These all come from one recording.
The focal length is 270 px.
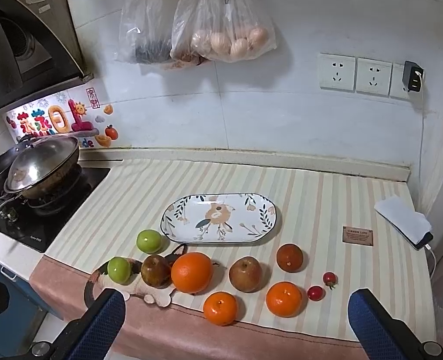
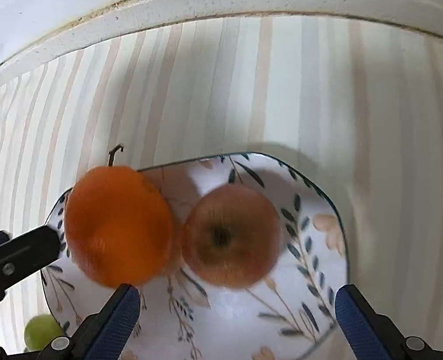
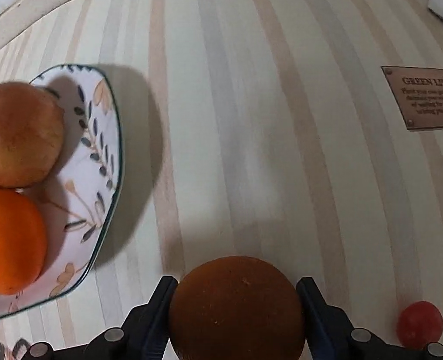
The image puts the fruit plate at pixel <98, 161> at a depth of one hundred forty-seven millimetres.
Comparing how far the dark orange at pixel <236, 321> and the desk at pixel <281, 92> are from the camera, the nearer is the dark orange.
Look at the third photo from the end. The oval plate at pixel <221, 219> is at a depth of six hundred fifty-five millimetres.
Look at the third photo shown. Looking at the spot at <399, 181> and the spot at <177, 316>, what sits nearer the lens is the spot at <177, 316>.
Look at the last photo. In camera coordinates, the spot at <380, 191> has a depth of one hundred twenty-seven millimetres.
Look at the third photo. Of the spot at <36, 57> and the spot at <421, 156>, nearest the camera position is the spot at <421, 156>.
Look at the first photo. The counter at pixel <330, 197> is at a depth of six hundred sixty-nine millimetres.
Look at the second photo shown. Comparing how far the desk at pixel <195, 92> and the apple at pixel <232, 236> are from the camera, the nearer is the apple.
